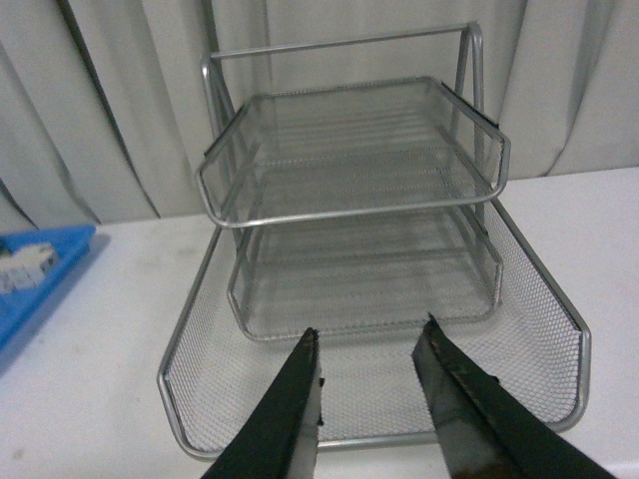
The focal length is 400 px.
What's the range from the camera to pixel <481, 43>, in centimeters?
In this image, the depth of pixel <481, 43> is roughly 39.5 cm.
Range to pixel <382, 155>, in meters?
The estimated depth of pixel <382, 155> from the camera is 0.512 m.
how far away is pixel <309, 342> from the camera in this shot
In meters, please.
From the lens, pixel <309, 342> is about 0.090 m away.
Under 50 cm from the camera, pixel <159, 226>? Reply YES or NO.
NO
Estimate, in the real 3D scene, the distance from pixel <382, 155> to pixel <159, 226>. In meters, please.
From pixel <382, 155> to pixel <159, 226> it is 0.397 m.
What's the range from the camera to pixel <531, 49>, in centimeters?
The depth of pixel <531, 49> is 52.7 cm.
